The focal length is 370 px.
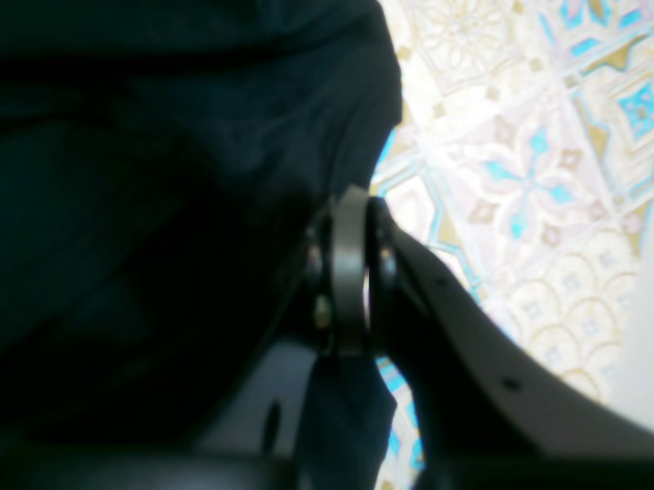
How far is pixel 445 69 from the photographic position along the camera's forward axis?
189 millimetres

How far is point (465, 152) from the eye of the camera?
0.19m

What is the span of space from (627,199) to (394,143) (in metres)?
0.14

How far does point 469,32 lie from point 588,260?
141mm

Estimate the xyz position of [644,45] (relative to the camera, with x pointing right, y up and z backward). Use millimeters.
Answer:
(193, 122, -210)

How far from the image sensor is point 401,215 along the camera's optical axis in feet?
0.60

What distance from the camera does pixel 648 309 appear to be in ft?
0.67

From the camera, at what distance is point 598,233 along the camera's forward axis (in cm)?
19.9

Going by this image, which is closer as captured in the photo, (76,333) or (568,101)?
(76,333)

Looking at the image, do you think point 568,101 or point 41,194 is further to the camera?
point 568,101

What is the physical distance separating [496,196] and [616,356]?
118 millimetres

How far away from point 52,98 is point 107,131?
2.0 centimetres

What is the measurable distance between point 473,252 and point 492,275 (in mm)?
16

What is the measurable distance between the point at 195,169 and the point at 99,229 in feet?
0.13

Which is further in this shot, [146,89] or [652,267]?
[652,267]

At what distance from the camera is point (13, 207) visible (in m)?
0.14

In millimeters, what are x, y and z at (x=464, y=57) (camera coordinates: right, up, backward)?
(73, 99, -191)

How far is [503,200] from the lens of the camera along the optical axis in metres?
0.19

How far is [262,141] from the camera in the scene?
15.4cm

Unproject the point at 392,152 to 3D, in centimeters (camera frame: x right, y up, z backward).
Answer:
(3.3, 4.5, -18.2)

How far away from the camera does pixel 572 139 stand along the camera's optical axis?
19.9 cm
